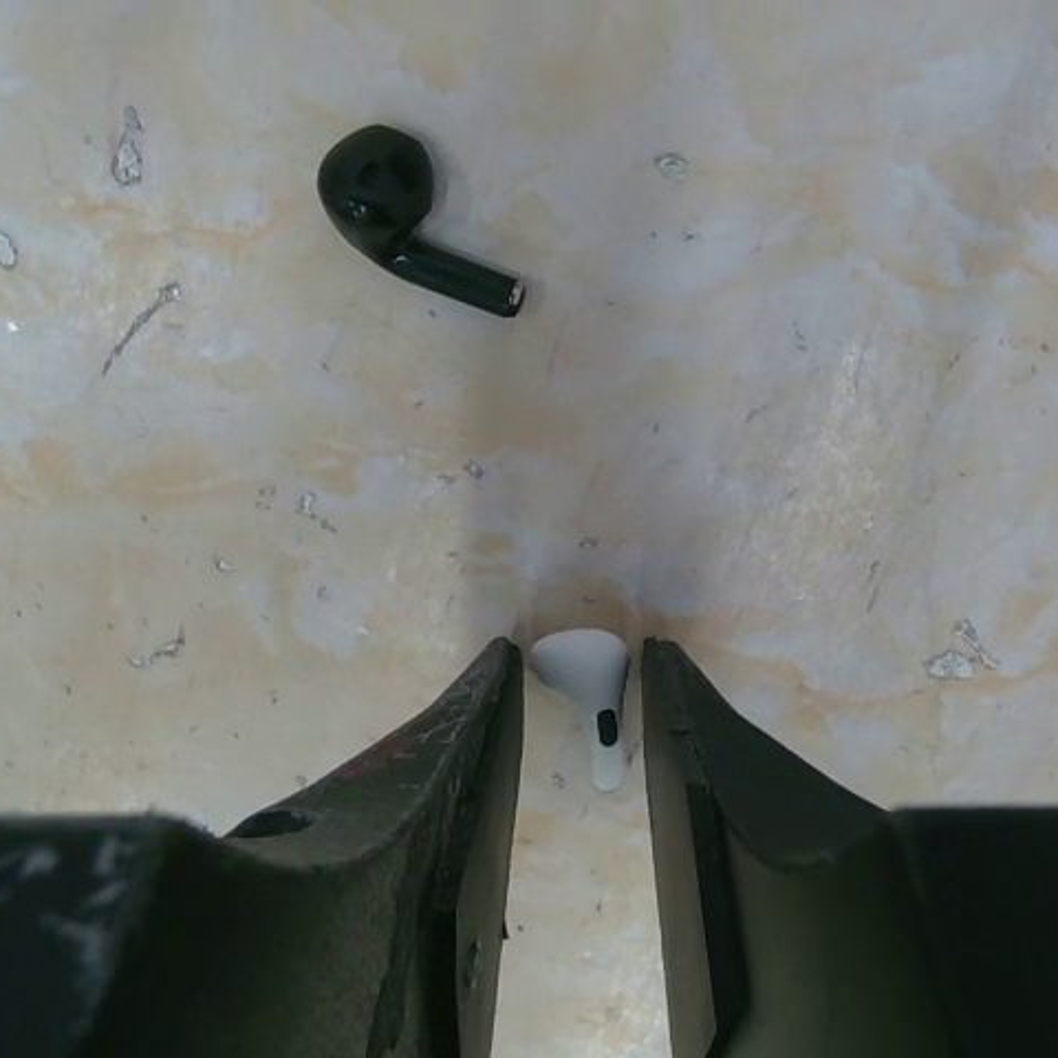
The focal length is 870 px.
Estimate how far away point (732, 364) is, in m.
0.13
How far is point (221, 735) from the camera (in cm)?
15.7
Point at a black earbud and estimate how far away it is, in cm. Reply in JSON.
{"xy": [400, 203], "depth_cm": 12.0}
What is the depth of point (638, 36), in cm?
11.9
